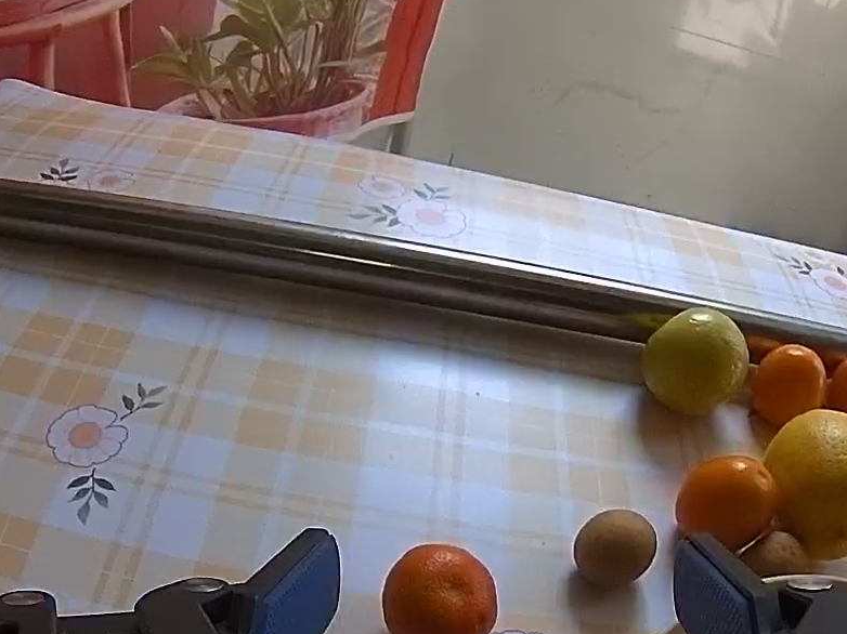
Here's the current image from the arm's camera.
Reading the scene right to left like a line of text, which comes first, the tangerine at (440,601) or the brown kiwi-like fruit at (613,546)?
the brown kiwi-like fruit

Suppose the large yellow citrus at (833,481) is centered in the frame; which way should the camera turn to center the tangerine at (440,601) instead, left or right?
left

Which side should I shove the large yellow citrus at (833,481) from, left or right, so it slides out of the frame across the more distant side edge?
right

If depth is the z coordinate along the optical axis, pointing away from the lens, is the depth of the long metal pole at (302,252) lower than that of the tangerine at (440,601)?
no

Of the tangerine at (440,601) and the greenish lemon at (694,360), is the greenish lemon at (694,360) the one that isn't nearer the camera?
yes

